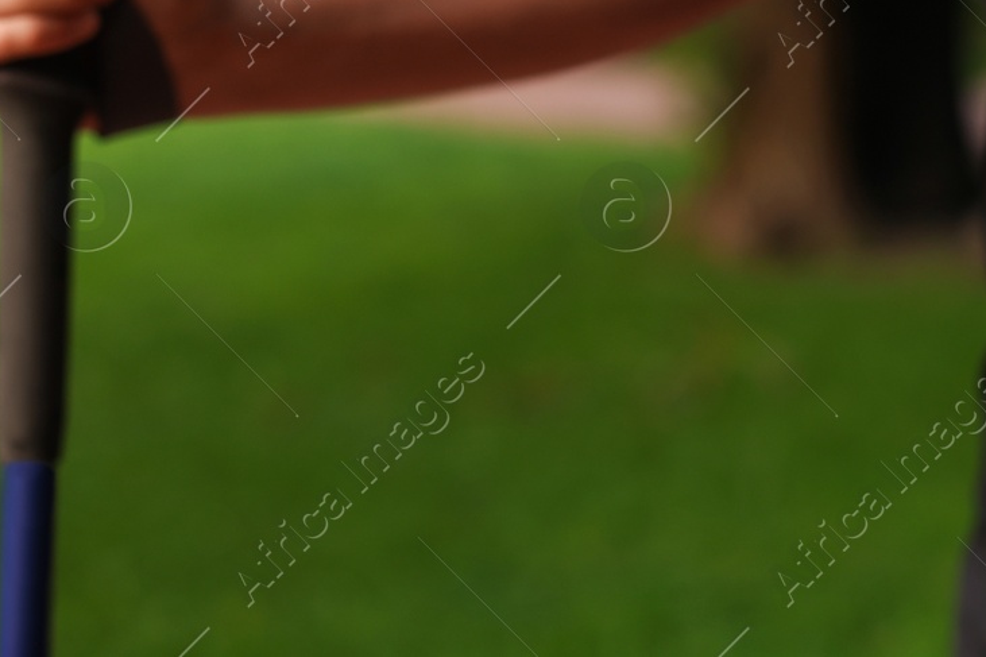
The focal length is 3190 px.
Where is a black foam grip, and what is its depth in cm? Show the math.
Position in the image: (31, 256)
Endpoints: (31, 70), (31, 459)
Apparent size = 459 - 70 = 389 px
Physical size ≈ 14.5 cm
Depth = focal length * physical size / apparent size = 3190 * 14.5 / 389 = 118.9 cm
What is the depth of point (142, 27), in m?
1.223
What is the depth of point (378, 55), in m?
1.283
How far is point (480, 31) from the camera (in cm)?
129.1
